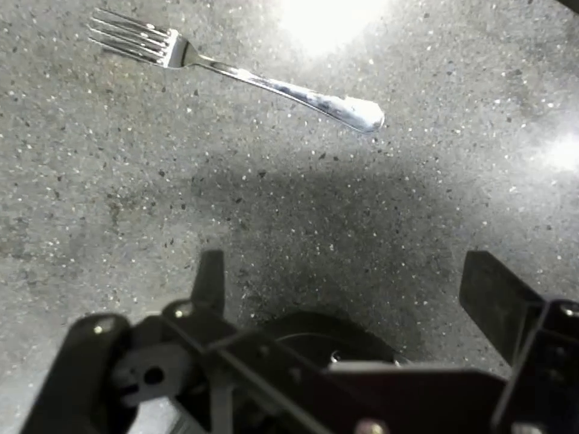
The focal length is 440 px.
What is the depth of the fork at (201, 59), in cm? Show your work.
Actual size: about 20.7 cm
Opposite edges: (89, 24), (385, 118)
Apparent size = sqrt((385 - 89)^2 + (118 - 24)^2) = 311 px
Distance from the camera = focal length * actual size / apparent size = 440 * 20.7 / 311 = 29.3 cm
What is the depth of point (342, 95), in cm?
29.4
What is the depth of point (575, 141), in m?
0.290
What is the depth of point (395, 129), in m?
0.297
